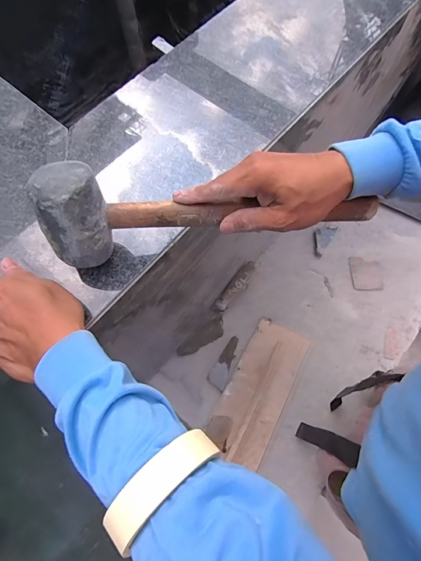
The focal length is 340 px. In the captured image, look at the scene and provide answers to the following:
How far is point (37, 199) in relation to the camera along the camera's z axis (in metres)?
0.280

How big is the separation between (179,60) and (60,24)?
146.0 centimetres

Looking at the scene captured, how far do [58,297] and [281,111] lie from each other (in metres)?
0.368

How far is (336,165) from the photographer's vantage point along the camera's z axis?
295 millimetres

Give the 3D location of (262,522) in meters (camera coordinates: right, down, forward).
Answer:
(0.035, 0.162, 0.229)

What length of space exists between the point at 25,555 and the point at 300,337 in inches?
35.35

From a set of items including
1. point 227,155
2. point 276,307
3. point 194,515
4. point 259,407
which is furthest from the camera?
point 276,307

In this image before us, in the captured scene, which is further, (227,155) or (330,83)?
(330,83)

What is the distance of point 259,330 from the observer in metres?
0.786

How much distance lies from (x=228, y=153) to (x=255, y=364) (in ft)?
1.590

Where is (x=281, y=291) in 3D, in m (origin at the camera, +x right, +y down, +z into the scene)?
(0.176, 0.028, 0.836)

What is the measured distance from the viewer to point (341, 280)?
33.30 inches

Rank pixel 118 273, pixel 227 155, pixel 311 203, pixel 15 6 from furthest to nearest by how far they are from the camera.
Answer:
pixel 15 6
pixel 227 155
pixel 118 273
pixel 311 203

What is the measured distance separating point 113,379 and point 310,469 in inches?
23.00

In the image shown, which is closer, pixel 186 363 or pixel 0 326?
pixel 0 326

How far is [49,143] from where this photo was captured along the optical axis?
1.444 ft

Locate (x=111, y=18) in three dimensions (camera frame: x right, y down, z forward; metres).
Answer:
(-0.460, -1.217, 1.556)

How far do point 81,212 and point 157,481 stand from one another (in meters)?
0.229

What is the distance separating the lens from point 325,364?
771 millimetres

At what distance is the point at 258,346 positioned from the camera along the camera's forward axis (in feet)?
2.526

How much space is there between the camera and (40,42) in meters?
1.520

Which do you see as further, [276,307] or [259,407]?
[276,307]

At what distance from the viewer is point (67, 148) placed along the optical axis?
43.4cm
